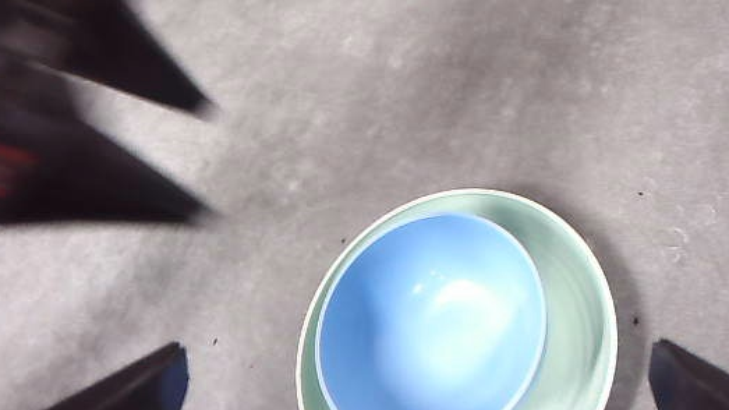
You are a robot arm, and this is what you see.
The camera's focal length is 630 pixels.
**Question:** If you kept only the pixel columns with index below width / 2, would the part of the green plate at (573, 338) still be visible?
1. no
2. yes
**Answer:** 1

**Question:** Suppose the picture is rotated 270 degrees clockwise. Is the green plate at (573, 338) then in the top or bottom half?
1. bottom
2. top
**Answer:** 2

